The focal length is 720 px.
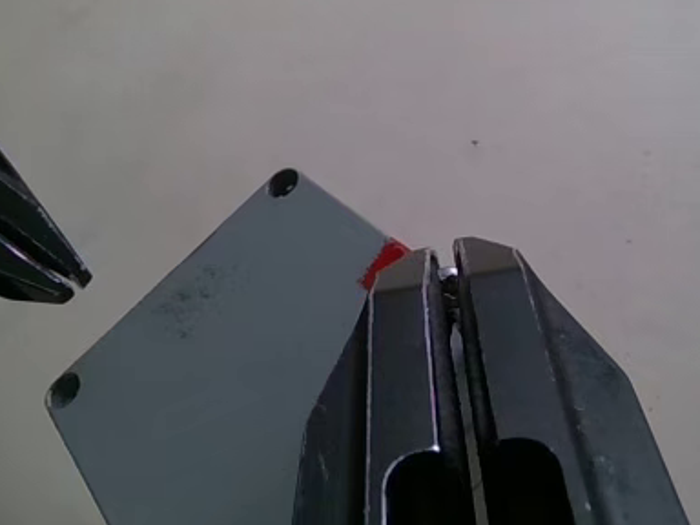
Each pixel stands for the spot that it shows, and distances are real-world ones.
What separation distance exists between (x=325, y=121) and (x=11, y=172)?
9.7cm

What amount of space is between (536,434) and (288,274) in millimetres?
63

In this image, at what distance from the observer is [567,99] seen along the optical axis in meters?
0.204

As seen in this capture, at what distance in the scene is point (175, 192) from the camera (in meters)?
0.245

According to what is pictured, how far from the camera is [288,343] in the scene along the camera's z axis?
0.357ft

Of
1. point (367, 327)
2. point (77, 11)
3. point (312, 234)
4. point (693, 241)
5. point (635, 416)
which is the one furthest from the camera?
point (77, 11)

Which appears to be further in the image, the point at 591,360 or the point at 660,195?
the point at 660,195

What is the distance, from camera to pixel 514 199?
190 millimetres

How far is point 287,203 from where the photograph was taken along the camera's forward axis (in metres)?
0.136

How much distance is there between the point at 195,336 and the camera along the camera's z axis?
0.390ft

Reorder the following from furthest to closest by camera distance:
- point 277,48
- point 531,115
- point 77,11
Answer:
point 77,11, point 277,48, point 531,115

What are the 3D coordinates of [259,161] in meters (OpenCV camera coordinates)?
(-0.029, -0.033, 0.235)

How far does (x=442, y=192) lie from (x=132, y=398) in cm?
11.0

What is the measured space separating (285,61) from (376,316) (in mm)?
187

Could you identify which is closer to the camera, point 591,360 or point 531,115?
point 591,360

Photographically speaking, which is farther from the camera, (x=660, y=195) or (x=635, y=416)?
(x=660, y=195)

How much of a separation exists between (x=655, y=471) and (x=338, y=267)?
2.62 inches

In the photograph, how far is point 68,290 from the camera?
6.66 inches

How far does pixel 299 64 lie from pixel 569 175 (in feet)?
0.385

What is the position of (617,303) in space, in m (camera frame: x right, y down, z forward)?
(0.062, 0.009, 0.162)

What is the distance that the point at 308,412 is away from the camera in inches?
3.90

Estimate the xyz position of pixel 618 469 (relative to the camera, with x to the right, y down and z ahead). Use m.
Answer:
(0.023, 0.018, 0.061)

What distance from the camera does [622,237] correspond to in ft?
0.561
